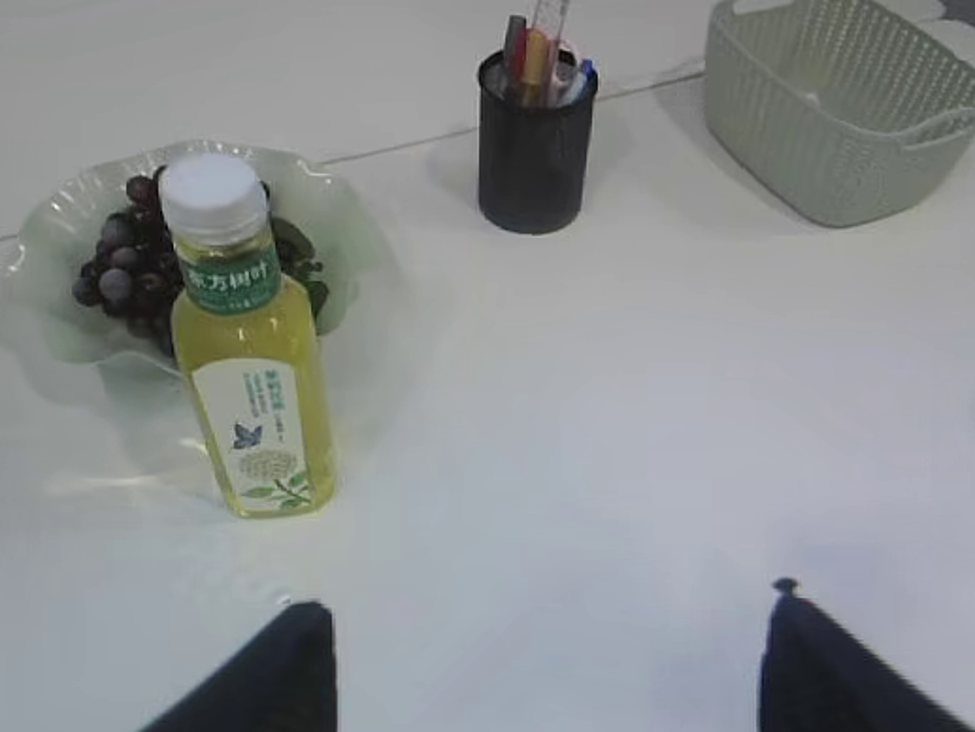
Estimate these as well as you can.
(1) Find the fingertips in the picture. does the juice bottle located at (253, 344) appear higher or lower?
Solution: Higher.
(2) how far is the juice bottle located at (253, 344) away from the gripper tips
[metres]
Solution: ~0.329 meters.
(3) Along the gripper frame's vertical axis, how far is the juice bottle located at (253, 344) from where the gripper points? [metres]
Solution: Down 0.044 meters.
